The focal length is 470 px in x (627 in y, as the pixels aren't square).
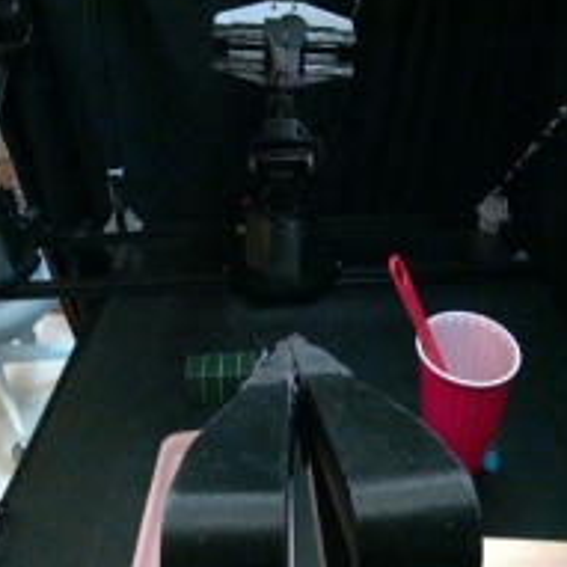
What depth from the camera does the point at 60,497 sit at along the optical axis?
1.660ft

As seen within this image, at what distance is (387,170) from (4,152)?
28.03 inches

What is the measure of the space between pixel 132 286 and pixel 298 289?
29.9 centimetres

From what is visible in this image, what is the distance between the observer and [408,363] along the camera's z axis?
0.643 m

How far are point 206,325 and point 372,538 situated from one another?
2.320 feet

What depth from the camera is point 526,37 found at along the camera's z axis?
804 millimetres

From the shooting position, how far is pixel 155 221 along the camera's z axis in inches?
37.48

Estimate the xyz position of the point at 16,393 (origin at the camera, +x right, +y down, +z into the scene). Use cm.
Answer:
(-95.4, 29.4, 161.5)

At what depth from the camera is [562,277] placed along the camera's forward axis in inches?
29.49

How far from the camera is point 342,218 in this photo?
93.7 cm

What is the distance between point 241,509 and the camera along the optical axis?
7.2cm

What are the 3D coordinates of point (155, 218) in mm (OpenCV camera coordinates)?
(-261, -99, 950)

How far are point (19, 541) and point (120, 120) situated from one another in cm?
60.4

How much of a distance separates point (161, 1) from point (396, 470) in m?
0.867

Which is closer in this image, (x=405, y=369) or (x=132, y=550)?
(x=132, y=550)

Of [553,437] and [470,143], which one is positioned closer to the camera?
[553,437]

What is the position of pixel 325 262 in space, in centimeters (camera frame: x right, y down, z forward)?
(7.0, -2.6, 79.4)

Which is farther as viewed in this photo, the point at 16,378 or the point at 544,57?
the point at 16,378

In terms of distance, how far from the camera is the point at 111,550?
45.4 cm

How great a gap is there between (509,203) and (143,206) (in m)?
0.713

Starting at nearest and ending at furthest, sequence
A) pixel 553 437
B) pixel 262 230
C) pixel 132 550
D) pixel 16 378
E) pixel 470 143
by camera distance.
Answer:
1. pixel 132 550
2. pixel 553 437
3. pixel 262 230
4. pixel 470 143
5. pixel 16 378

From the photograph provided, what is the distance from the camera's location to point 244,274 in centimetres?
78.2

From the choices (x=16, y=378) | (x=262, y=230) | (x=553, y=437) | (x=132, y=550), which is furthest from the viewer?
(x=16, y=378)
